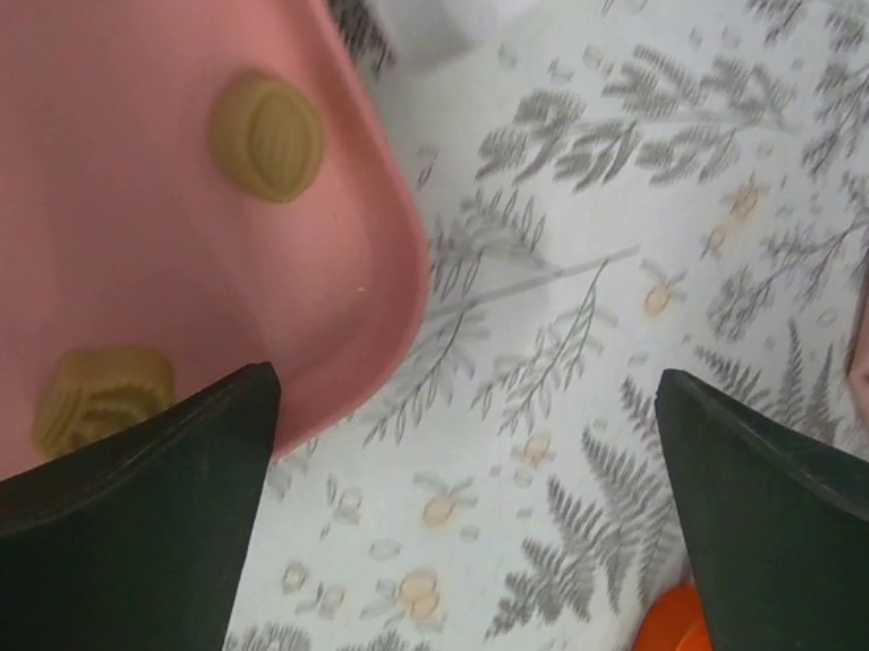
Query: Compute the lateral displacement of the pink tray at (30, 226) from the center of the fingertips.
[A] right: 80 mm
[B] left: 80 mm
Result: B
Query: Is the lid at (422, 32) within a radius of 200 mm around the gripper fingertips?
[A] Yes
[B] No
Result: A
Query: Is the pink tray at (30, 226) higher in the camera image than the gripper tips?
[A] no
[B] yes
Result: B
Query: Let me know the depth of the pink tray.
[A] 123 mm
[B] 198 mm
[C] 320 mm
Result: A
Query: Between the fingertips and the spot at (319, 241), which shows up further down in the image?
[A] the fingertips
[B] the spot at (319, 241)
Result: A
